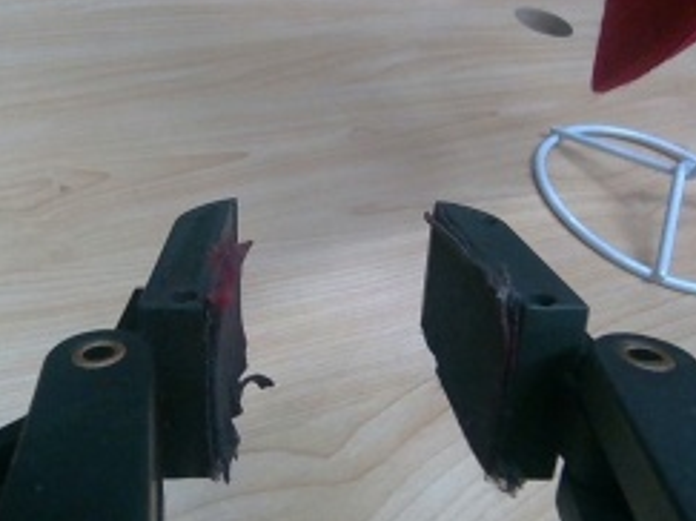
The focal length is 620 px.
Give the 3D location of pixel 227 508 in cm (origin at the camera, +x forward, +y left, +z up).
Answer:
(19.7, 3.8, -7.8)

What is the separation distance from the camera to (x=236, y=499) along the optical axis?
19.9cm

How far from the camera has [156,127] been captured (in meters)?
0.31

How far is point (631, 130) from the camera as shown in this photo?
42.0cm

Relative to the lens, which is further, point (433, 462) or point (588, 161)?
point (588, 161)

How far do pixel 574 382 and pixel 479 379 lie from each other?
0.01 meters

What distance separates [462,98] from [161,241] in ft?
0.76

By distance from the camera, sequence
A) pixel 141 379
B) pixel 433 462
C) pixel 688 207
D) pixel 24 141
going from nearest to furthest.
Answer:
pixel 141 379 → pixel 433 462 → pixel 24 141 → pixel 688 207

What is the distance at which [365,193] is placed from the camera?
12.58 inches

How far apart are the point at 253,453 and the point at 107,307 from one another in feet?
0.26

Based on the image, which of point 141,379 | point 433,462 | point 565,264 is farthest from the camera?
point 565,264

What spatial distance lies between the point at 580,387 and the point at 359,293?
0.20 meters

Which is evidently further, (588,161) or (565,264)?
(588,161)

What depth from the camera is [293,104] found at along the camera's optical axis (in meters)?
0.36

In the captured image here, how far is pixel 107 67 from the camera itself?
340 millimetres

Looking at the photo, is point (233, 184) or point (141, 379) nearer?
point (141, 379)

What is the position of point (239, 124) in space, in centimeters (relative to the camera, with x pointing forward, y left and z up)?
(33.2, 6.0, 7.4)

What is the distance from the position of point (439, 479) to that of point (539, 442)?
14.9 centimetres

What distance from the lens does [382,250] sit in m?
0.29

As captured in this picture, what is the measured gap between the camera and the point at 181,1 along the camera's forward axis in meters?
0.41

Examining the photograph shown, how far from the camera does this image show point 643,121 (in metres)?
0.45

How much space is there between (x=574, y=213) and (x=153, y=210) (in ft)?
0.73

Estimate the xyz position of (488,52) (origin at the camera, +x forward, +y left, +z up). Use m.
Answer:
(0.465, -0.102, 0.153)
